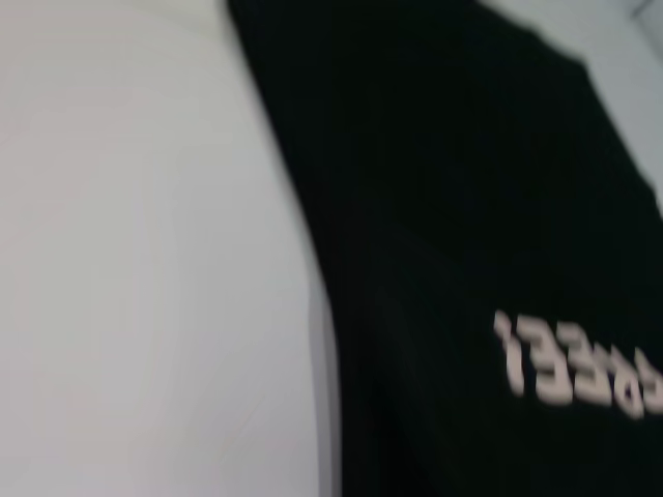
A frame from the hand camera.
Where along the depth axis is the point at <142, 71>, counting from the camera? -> 33.0 centimetres
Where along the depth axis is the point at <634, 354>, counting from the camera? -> 47.2 centimetres
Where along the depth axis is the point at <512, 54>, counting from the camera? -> 67.1 centimetres
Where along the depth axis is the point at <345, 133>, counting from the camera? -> 40.9 centimetres
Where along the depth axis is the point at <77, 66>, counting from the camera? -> 30.5 centimetres
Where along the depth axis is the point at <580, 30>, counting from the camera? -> 90.0 centimetres
